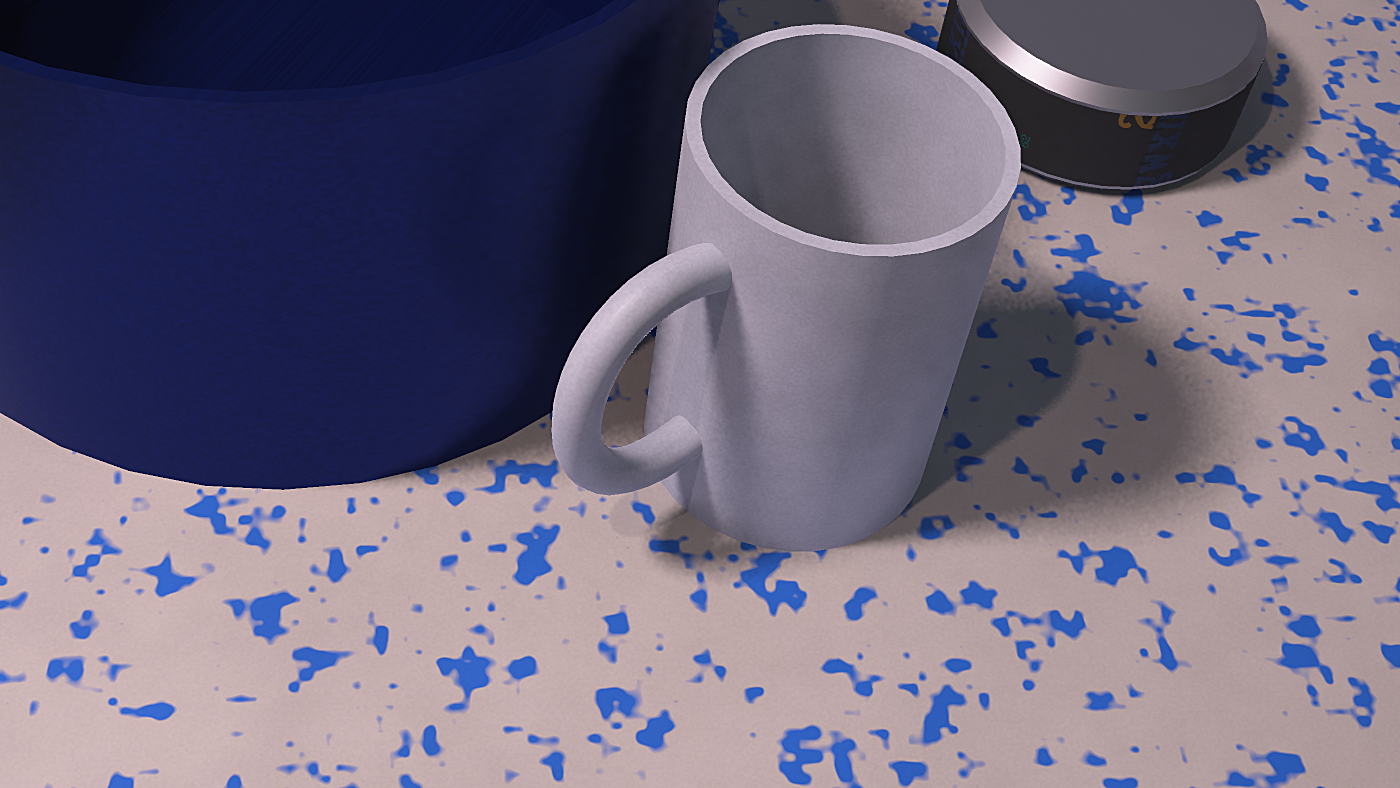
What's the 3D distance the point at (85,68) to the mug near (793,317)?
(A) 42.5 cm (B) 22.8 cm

(B)

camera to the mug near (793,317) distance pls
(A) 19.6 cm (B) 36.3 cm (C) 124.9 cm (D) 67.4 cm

(B)

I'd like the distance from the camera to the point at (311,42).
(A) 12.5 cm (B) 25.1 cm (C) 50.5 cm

(C)

